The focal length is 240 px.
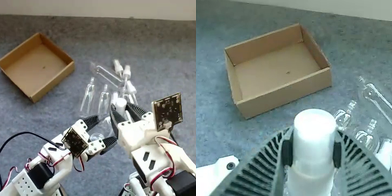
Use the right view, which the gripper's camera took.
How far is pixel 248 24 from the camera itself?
1.877ft

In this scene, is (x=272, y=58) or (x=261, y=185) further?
(x=272, y=58)

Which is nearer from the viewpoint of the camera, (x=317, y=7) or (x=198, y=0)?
(x=317, y=7)

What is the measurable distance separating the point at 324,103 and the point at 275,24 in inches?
10.12

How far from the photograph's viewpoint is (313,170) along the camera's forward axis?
0.12 metres

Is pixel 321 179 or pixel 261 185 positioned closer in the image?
pixel 261 185

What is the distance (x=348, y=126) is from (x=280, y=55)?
0.681ft

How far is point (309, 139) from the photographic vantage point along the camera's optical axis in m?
0.11

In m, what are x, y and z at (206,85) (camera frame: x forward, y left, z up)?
(0.467, 0.156, 0.023)

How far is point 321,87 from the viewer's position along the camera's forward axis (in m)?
0.40

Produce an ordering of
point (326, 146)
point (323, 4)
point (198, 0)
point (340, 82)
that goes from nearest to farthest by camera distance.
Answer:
point (326, 146) < point (340, 82) < point (323, 4) < point (198, 0)

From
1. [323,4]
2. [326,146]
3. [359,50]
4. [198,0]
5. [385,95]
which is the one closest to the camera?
[326,146]

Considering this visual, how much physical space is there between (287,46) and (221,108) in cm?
17.2

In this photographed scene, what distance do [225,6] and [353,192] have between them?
654 mm

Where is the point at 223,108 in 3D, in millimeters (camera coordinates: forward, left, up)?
(423, 115, -17)

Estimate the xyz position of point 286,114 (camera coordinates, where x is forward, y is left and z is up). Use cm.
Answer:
(38.5, 1.2, -2.6)

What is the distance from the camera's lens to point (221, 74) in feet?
1.57

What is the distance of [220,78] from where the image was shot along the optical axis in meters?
0.47

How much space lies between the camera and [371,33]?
0.46m

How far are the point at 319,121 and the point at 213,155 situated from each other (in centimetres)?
28.6

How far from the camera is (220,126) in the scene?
399 millimetres

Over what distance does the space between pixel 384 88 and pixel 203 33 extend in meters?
0.43

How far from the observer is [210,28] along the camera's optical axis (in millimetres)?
592
